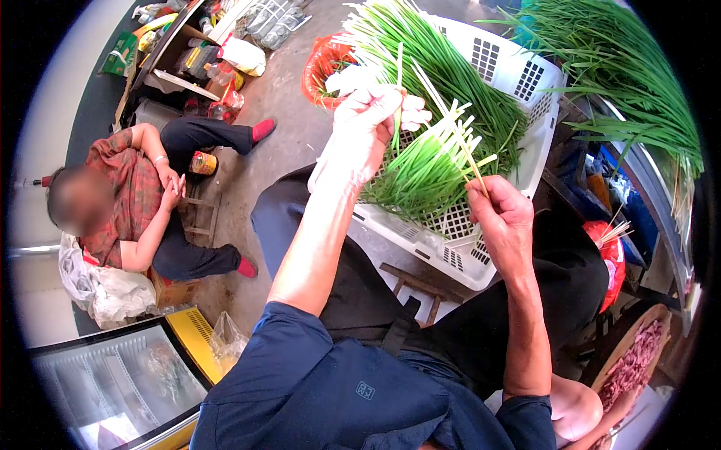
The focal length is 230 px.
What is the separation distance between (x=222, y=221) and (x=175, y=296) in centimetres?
51.0

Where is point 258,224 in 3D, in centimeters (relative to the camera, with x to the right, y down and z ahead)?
(-15.7, -1.0, 33.6)

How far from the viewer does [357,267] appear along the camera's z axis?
1.330 feet

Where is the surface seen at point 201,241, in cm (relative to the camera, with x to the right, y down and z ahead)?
(-87.9, 5.8, 106.5)

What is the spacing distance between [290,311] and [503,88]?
2.089 ft

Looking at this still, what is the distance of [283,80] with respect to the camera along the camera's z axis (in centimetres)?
88.7

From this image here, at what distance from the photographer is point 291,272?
0.965 ft

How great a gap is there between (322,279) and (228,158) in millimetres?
1038

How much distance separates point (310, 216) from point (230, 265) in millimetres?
810

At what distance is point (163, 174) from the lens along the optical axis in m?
0.560

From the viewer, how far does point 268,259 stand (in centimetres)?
34.0

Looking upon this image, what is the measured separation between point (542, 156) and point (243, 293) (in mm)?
1170

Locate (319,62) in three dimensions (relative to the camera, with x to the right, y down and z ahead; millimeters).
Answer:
(-121, -524, 567)

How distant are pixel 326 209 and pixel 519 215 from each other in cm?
21.9

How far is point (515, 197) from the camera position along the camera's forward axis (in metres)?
0.197

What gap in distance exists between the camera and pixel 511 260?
0.204 metres

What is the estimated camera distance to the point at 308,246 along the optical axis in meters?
0.287

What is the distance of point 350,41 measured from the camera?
0.293m
